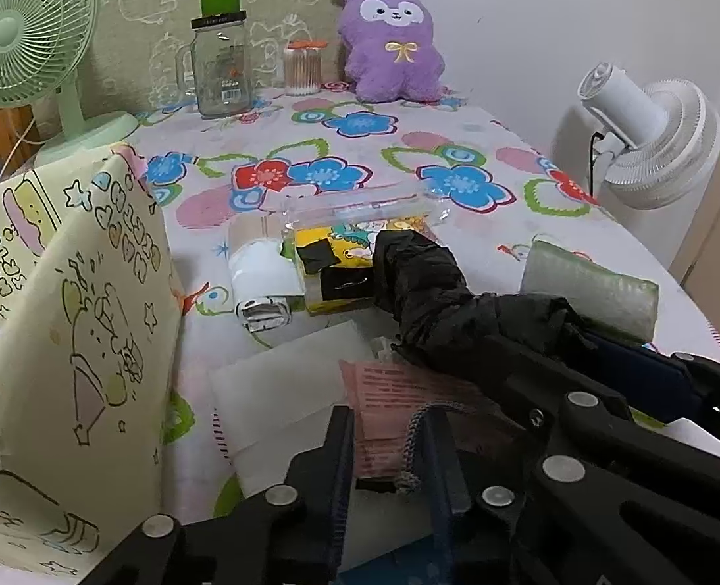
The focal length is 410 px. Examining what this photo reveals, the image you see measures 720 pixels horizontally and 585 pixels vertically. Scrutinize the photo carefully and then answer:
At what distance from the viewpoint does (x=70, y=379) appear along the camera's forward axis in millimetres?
86

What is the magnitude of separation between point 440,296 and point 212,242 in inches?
6.91

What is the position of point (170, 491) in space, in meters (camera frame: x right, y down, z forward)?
(-0.078, 0.078, 0.136)

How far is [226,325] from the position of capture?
0.202 m

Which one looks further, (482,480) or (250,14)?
(250,14)

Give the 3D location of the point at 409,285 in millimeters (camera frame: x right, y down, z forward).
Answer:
(19, -3, 153)

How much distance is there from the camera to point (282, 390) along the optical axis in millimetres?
150

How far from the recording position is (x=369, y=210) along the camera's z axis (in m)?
0.248

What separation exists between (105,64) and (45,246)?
0.539 meters

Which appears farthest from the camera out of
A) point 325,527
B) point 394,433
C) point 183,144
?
point 183,144

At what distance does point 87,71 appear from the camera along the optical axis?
48.3cm

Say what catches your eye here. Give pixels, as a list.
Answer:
- grey cord (413,450)

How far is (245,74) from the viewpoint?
0.454 m

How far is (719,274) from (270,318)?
1273 mm

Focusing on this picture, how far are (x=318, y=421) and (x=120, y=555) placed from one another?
9.2cm

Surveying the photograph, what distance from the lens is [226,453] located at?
15.0cm

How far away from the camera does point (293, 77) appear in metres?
0.525

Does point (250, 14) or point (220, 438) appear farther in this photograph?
point (250, 14)
